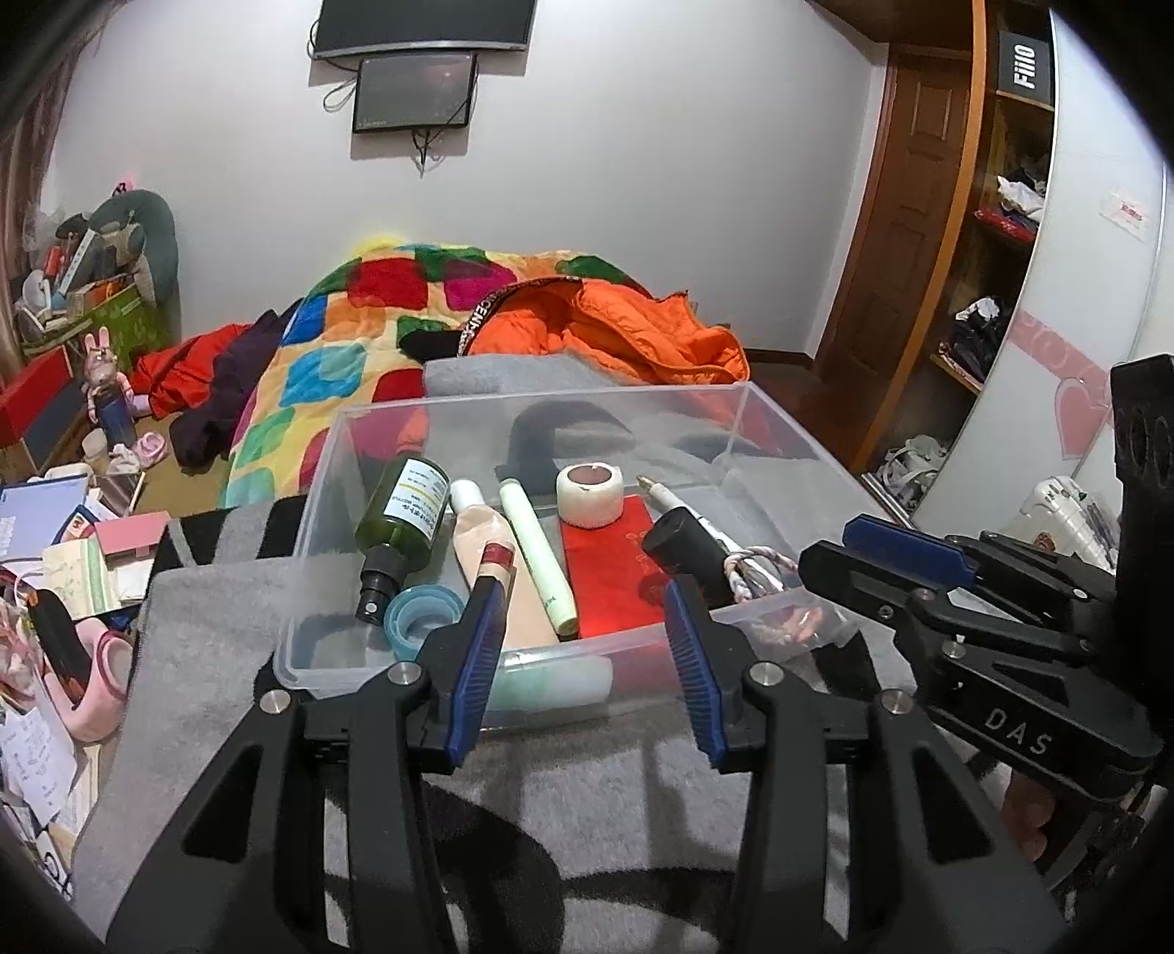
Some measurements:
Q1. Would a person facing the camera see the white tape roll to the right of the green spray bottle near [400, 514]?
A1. no

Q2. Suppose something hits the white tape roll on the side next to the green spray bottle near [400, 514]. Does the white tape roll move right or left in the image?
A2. right

